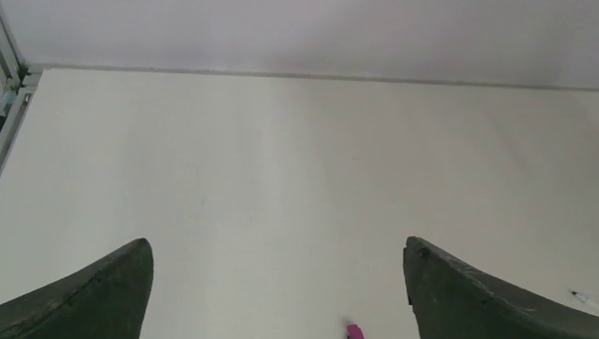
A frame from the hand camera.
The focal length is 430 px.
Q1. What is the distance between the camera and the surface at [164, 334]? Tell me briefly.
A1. That's 15.7 inches.

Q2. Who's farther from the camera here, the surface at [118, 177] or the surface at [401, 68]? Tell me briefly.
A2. The surface at [401, 68], it's more distant.

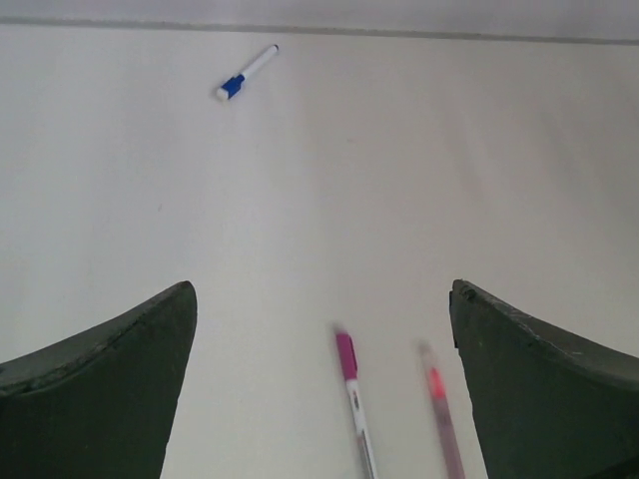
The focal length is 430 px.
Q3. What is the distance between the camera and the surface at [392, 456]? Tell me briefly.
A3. That's 13.8 inches.

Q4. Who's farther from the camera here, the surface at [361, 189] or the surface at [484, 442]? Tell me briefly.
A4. The surface at [361, 189], it's more distant.

